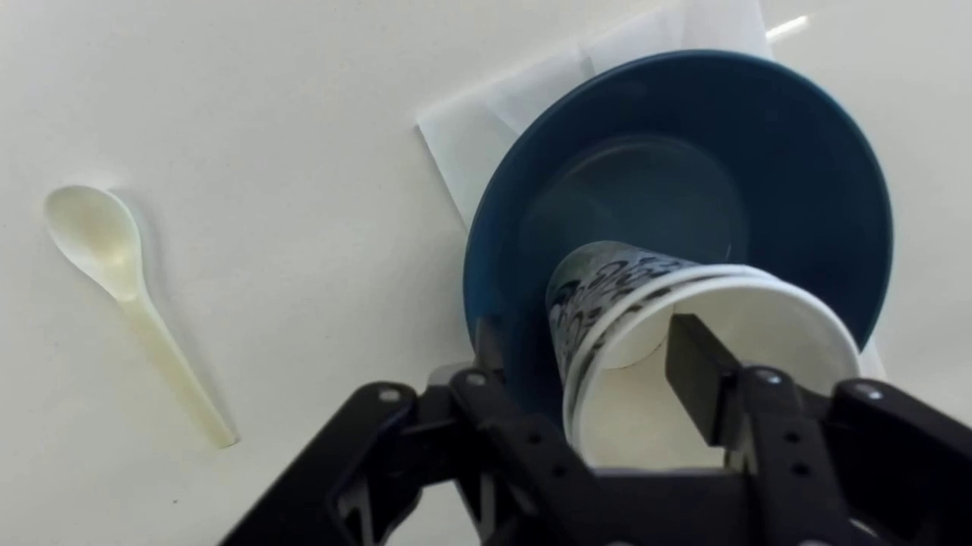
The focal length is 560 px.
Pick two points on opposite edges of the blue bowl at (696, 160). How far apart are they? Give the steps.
Real size ~ 16.6 cm
Opposite edges: (464, 275), (879, 170)
Apparent size = sqrt((879 - 464)**2 + (275 - 170)**2) = 428 px
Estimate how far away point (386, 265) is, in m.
0.279
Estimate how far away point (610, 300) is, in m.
0.180
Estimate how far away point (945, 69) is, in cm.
27.6
